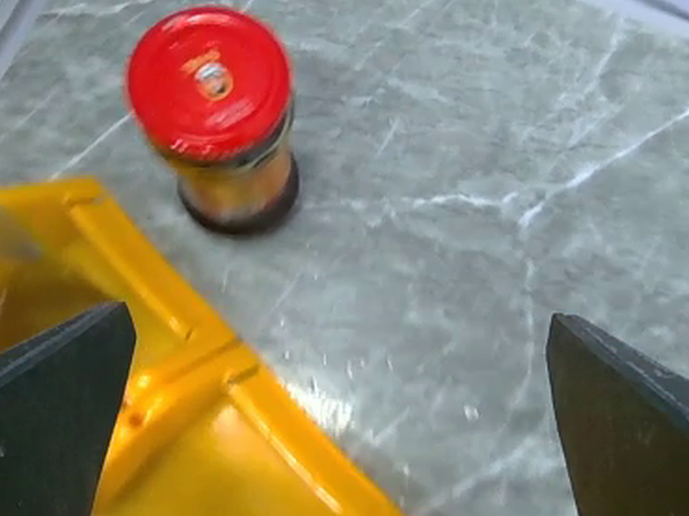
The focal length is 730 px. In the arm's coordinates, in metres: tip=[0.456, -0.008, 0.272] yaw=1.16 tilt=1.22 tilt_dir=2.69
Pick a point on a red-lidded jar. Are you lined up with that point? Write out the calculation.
Red-lidded jar: pixel (207, 75)
Where the gripper would land if lowered vertically: (309, 422)
Error right in the picture ≈ -0.048 m
Error up in the picture ≈ 0.124 m
Picture right, in the arm's axes = (cos(yaw), sin(yaw)) = (cos(1.16), sin(1.16)) = (0.399, 0.917)
Picture up, in the arm's axes = (-sin(yaw), cos(yaw)) = (-0.917, 0.399)
Move = error right × picture right + error up × picture up = -0.048 × (0.399, 0.917) + 0.124 × (-0.917, 0.399) = (-0.133, 0.005) m
Target = tip + move = (0.456, -0.008) + (-0.133, 0.005) = (0.323, -0.003) m
Length of the move = √((-0.133)² + 0.005²) = 0.133 m
Lined up (within 0.02 m)? 0.133 ≥ 0.02, so no
